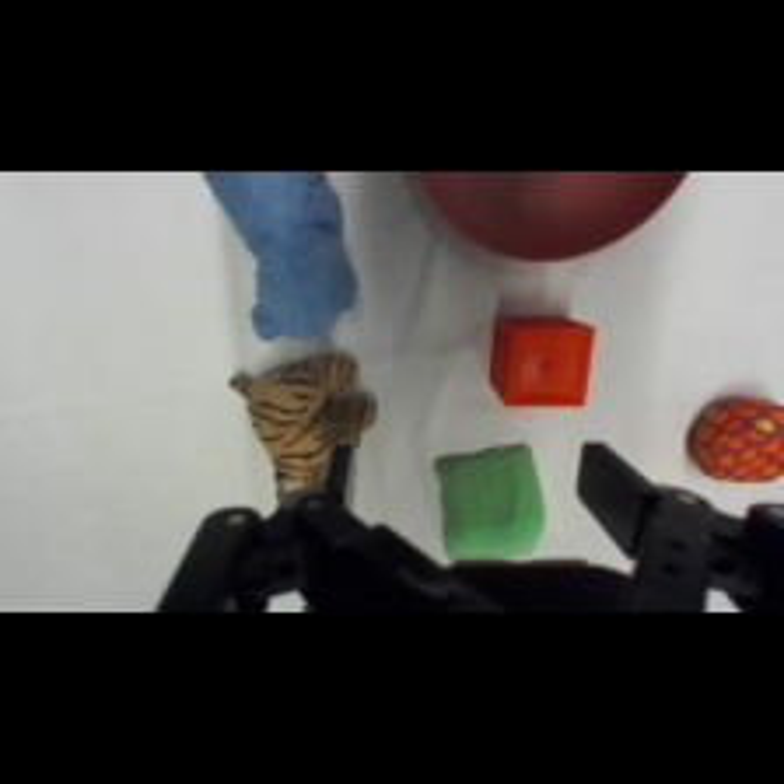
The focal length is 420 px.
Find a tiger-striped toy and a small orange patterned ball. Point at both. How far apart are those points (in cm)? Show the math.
Tiger-striped toy: pixel (306, 418), depth ≈ 29.7 cm
Small orange patterned ball: pixel (740, 439), depth ≈ 31.5 cm
Offset in the image plane ≈ 31.9 cm
Depth offset = 31.5 - 29.7 = 1.8 cm
Distance = √(offset in the image plane² + depth offset²) = √(31.9² + 1.8²) = 32.0 cm
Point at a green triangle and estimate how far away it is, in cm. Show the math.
Position in the image: (488, 502)
Edges: (444, 511), (541, 498)
Apparent size = √((541 - 444)² + (511 - 498)²) = 98 px
Real size ≈ 7.8 cm
Distance = focal length × real size / apparent size = 420 × 7.8 / 98 = 33.4 cm
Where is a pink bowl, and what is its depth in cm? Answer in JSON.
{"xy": [547, 208], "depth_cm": 30.1}
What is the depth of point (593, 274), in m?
0.32
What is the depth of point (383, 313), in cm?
33.2
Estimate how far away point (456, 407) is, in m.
0.35
